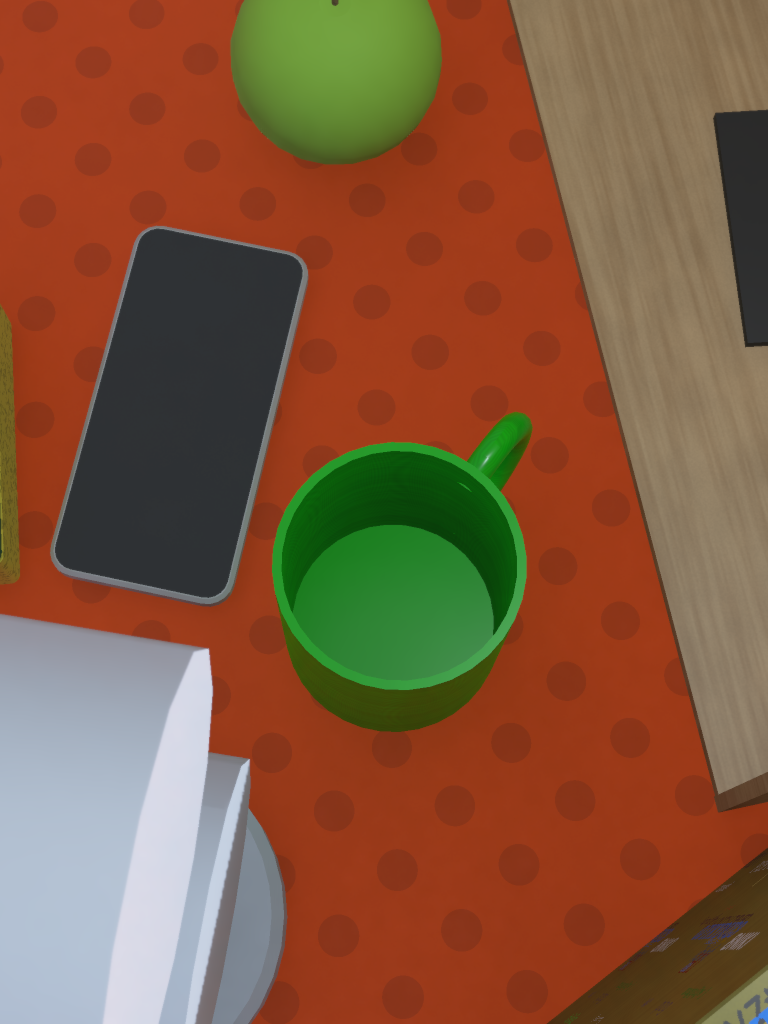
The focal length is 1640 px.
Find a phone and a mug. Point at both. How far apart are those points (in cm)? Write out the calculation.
Phone: at (181, 417), depth ≈ 62.5 cm
Mug: at (402, 577), depth ≈ 61.5 cm
Gap in the image plane ≈ 10.3 cm
Depth gap = 62.5 − 61.5 = 1.0 cm
Distance = √(gap in the image plane² + depth gap²) = √(10.3² + 1.0²) = 10.3 cm
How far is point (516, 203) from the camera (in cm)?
66.0
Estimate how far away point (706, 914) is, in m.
0.541
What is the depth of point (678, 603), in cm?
61.2
